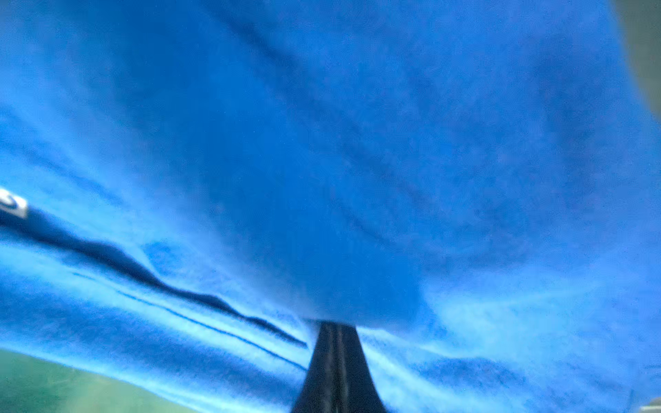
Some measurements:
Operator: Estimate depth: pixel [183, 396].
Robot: Approx. 11.7 centimeters.
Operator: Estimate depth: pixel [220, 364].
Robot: Approx. 11.3 centimeters.
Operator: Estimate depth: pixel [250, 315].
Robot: Approx. 9.8 centimeters.
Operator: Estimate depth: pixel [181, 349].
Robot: Approx. 10.9 centimeters.
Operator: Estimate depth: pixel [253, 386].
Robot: Approx. 11.8 centimeters.
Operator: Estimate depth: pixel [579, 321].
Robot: Approx. 8.3 centimeters.
